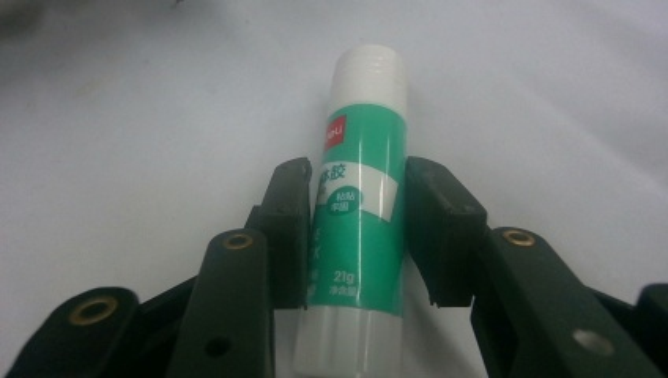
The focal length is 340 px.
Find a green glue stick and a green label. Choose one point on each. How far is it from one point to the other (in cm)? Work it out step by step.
Green glue stick: pixel (348, 334), depth ≈ 6.7 cm
Green label: pixel (355, 255), depth ≈ 7.3 cm
Gap in the image plane ≈ 1.4 cm
Depth gap = 7.3 - 6.7 = 0.6 cm
Distance = sqrt(gap in the image plane^2 + depth gap^2) = sqrt(1.4^2 + 0.6^2) = 1.5 cm
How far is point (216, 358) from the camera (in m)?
0.04
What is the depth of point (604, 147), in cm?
12.1
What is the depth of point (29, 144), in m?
0.12
